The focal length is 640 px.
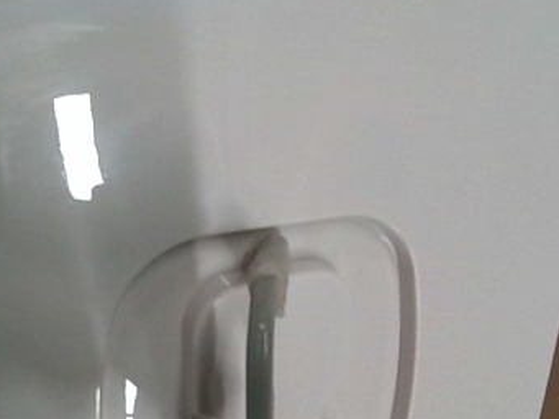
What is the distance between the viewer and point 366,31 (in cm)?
18.5

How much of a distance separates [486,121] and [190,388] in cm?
12.8

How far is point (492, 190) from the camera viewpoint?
0.221 meters

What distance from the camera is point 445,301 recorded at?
0.737 feet

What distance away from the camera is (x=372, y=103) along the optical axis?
19.2cm

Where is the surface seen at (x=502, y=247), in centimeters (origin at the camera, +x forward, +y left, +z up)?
(23.0, -8.2, -1.4)

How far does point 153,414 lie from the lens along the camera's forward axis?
180mm

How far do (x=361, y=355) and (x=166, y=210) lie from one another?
3.51 inches

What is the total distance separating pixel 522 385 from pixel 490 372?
2.0cm

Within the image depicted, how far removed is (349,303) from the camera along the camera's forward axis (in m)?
0.208

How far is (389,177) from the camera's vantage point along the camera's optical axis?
20.1 centimetres

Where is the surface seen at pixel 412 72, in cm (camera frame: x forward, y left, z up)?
(19.5, -4.0, 4.1)

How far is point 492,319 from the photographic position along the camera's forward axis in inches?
9.32

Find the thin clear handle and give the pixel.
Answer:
(261, 351)

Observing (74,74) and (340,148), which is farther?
(340,148)

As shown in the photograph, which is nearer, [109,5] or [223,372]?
[109,5]

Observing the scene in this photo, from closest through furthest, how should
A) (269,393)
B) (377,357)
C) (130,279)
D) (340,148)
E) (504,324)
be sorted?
(269,393) → (130,279) → (340,148) → (377,357) → (504,324)

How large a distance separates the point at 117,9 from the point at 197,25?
0.78 inches
